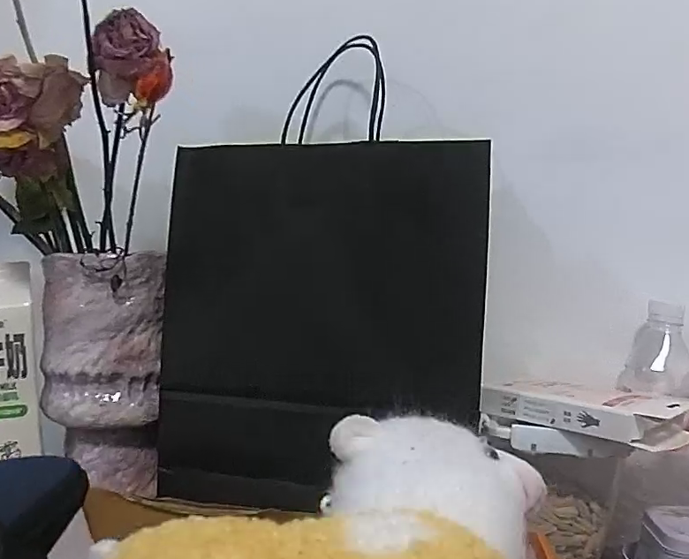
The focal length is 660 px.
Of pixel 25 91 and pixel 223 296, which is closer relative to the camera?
pixel 25 91

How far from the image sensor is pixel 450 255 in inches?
17.82

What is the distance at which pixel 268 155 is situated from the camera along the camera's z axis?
0.500 m

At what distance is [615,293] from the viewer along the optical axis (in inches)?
21.29

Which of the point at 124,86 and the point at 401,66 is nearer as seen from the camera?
the point at 124,86

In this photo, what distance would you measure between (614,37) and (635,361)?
0.293 m

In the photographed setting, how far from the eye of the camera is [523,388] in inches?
18.87

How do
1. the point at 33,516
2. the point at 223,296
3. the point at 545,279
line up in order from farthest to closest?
the point at 545,279, the point at 223,296, the point at 33,516

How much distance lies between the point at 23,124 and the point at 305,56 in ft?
0.886

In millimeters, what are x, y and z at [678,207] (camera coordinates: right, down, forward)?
(292, -78, 527)

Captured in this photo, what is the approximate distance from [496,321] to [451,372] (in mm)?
129

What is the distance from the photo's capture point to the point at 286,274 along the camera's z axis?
490mm

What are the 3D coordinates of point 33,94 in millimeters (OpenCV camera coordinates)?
(-216, -144, 424)

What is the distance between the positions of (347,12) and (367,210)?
236 mm

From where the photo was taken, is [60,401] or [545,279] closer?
[60,401]

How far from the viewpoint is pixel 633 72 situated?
0.535 meters

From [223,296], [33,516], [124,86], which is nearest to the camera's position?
[33,516]

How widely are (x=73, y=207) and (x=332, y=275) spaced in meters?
0.215

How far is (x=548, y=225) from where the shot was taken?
0.554 metres

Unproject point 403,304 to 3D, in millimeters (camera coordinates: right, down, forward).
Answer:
(41, 17, 464)

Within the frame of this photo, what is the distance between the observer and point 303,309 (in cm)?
48.6

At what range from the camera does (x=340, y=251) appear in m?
0.480

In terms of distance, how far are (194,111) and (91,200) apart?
13.1 centimetres
